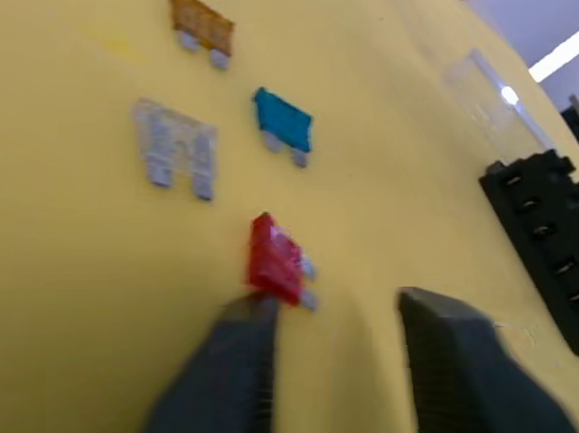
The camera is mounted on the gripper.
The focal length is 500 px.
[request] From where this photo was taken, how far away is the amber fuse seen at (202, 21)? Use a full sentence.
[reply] From where the picture was taken, the amber fuse seen at (202, 21) is about 15.0 centimeters away.
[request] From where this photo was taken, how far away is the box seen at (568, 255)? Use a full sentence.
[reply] From where the picture was taken, the box seen at (568, 255) is about 23.4 centimeters away.
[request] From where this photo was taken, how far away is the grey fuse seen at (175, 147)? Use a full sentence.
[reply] From where the picture was taken, the grey fuse seen at (175, 147) is about 11.7 centimeters away.
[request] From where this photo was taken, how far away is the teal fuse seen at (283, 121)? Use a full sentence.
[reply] From where the picture was taken, the teal fuse seen at (283, 121) is about 14.3 centimeters away.
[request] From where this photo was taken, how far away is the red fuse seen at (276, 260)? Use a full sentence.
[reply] From where the picture was taken, the red fuse seen at (276, 260) is about 10.6 centimeters away.
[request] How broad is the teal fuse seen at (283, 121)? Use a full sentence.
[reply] A grasp on the teal fuse seen at (283, 121) requires a jaw opening of about 1.9 centimeters.
